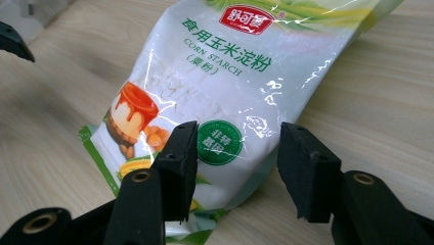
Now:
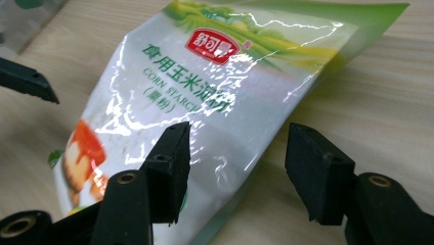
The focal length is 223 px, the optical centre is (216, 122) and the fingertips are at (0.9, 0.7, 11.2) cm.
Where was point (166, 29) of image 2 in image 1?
[200, 7]
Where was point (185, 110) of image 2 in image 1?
[229, 72]
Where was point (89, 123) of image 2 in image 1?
[137, 84]
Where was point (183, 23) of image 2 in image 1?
[215, 3]
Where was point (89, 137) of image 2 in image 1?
[139, 96]
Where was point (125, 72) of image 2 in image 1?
[168, 41]
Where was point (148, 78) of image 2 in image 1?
[189, 46]
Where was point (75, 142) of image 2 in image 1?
[123, 103]
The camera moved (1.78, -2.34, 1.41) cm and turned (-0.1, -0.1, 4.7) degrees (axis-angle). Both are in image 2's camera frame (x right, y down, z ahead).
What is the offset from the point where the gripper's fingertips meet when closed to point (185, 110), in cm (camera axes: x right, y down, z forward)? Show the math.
In image 1: (229, 72)
Lens distortion: small
Corrected for the turn = (229, 72) rotated by (0.1, 0.1, -4.7) degrees = (225, 71)
Parallax in x = 225 − 185 = 40 px
Pixels from centre = 225 − 216 = 9 px
Depth = (focal length × move right − pixels from centre × move ahead) ÷ parallax = (223 × 1.78 − 9 × 1.41) ÷ 40 = (396.94 − 12.69) ÷ 40 = 384.25 ÷ 40 = 9.6 cm
Right of the camera = (x − centre x) × depth ÷ focal length = (185 − 216) × 9.6 ÷ 223 = -1.3 cm
Down from the camera = (y − centre y) × depth ÷ focal length = (110 − 122) × 9.6 ÷ 223 = -0.5 cm
From the fingertips = (right, down, depth) − fingertips = (-1.3, -0.5, 9.6) − (0.9, 0.7, 11.2) = (-2.2, -1.2, -1.6) cm
Would closing now pinch that exact spot? maybe
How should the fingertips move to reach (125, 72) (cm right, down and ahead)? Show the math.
In image 1: (168, 41)
Lens distortion: small
Corrected for the turn = (168, 41) rotated by (0.1, 0.1, -4.7) degrees = (162, 45)
Parallax in x = 162 − 125 = 37 px
Pixels from centre = 162 − 216 = -54 px
Depth = (focal length × move right − pixels from centre × move ahead) ÷ parallax = (223 × 1.78 − (-54) × 1.41) ÷ 37 = (396.94 − (-76.14)) ÷ 37 = 473.08 ÷ 37 = 12.8 cm
Right of the camera = (x − centre x) × depth ÷ focal length = (125 − 216) × 12.8 ÷ 223 = -5.2 cm
Down from the camera = (y − centre y) × depth ÷ focal length = (72 − 122) × 12.8 ÷ 223 = -2.9 cm
From the fingertips = (right, down, depth) − fingertips = (-5.2, -2.9, 12.8) − (0.9, 0.7, 11.2) = (-6.1, -3.6, 1.6) cm
Would closing now pinch that exact spot? no
